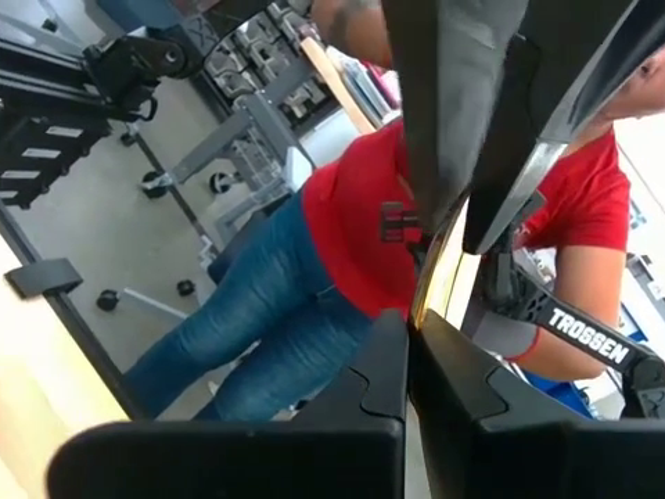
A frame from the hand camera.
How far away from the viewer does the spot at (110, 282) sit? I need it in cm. 155.5 centimeters.
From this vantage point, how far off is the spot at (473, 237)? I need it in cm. 12.2 centimeters.
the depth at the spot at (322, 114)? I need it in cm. 213.9 centimeters.
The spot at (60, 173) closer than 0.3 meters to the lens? No.
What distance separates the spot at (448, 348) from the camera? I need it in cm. 8.0 centimeters.
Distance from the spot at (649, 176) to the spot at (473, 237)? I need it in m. 3.439 meters.
